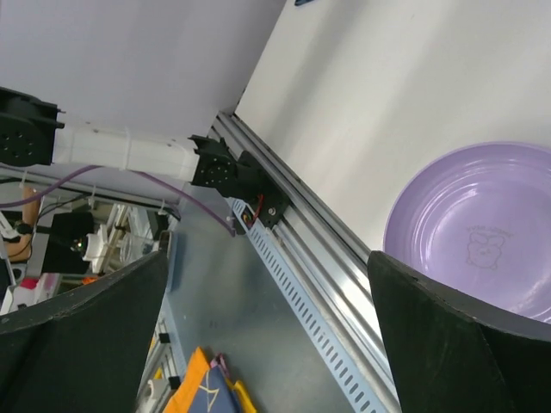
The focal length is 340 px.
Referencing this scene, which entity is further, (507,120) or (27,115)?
(27,115)

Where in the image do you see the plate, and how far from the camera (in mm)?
(482, 232), 329 mm

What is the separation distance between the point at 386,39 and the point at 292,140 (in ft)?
0.704

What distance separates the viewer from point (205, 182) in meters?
0.555

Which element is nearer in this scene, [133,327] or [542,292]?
[133,327]

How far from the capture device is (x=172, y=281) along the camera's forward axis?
0.888 meters

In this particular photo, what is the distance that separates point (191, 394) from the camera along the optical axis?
2.118 ft

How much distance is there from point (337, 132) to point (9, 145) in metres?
0.430

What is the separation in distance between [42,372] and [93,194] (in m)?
0.832

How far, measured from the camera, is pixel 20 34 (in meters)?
0.617

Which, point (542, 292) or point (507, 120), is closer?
point (542, 292)

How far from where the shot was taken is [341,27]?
21.65 inches

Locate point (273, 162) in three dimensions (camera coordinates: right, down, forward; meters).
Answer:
(-0.004, -0.088, 0.630)

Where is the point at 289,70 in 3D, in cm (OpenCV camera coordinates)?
(2.8, -26.8, 64.5)

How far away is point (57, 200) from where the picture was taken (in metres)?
0.771

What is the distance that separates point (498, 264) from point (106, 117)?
789mm

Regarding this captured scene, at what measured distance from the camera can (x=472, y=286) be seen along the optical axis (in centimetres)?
32.8

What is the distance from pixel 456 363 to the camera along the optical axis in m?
0.079
